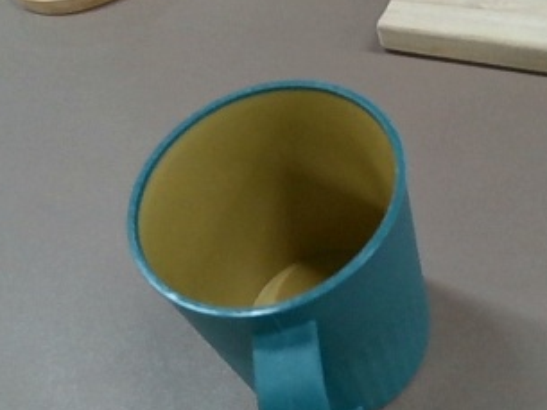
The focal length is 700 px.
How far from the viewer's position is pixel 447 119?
323mm

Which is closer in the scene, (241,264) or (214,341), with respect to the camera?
(214,341)

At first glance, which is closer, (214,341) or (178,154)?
(214,341)

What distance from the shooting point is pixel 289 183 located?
0.257m

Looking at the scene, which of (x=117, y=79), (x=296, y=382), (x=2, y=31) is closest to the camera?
(x=296, y=382)

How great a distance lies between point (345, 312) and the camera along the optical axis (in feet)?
0.609

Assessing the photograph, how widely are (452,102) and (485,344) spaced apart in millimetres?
126

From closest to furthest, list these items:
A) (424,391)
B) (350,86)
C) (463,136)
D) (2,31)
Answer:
(424,391) < (463,136) < (350,86) < (2,31)

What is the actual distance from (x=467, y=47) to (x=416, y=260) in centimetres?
15.6

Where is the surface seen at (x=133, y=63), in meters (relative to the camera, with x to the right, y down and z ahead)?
(-0.082, -0.083, 0.419)

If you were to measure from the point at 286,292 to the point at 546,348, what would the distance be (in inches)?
4.12

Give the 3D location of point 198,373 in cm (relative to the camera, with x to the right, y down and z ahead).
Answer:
(-3.0, 6.8, 28.1)

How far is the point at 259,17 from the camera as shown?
0.411 metres

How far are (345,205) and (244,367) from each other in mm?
80

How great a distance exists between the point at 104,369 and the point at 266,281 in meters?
0.077

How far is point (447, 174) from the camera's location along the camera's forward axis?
303 mm

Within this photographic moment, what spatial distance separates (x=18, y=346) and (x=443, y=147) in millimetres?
210

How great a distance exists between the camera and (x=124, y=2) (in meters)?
0.460

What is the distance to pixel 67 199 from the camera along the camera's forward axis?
14.33 inches

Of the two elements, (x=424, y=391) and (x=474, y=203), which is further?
(x=474, y=203)

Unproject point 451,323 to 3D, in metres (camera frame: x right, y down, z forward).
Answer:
(0.068, 0.045, 0.261)

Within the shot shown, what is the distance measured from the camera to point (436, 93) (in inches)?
13.15

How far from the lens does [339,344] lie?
0.641ft
